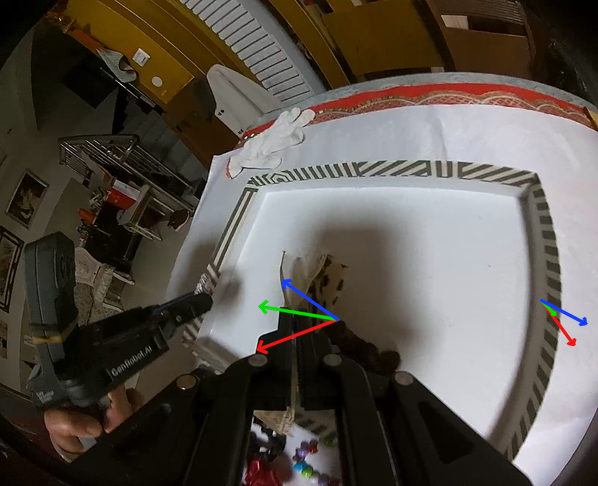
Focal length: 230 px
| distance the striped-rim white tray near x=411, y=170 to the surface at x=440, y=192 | 0.036 metres |
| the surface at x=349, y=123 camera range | 0.292 metres |
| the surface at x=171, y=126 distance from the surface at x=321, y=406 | 1.201 metres |
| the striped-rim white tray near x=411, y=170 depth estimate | 0.176 metres |
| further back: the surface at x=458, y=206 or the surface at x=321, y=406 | The surface at x=458, y=206 |
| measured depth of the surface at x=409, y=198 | 0.192 metres |
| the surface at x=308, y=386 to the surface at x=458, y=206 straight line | 0.192 metres |
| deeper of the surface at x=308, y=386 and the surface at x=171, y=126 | The surface at x=171, y=126 |
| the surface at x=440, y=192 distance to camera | 0.175 metres |
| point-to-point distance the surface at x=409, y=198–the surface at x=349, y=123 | 0.176 metres |
